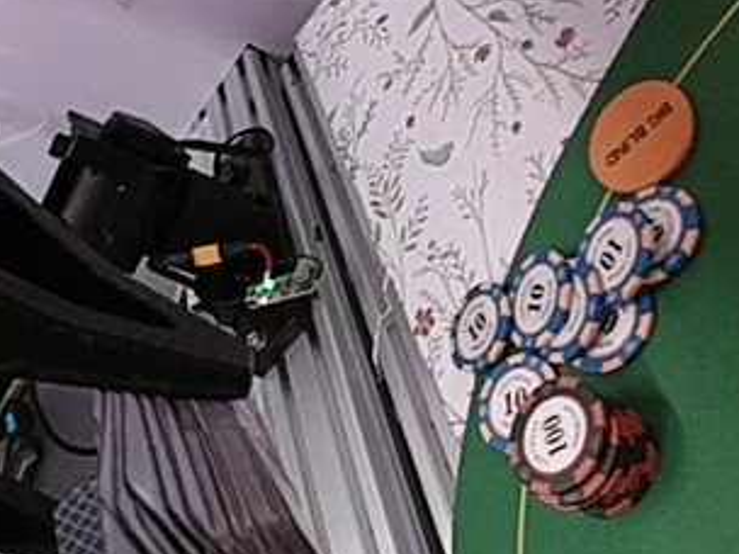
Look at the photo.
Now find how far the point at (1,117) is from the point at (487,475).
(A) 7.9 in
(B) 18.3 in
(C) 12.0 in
C
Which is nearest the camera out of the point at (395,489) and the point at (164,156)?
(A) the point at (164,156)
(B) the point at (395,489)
B
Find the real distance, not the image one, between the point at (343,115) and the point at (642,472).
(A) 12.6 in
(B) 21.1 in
A
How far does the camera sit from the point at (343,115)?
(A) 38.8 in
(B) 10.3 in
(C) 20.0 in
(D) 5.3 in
C
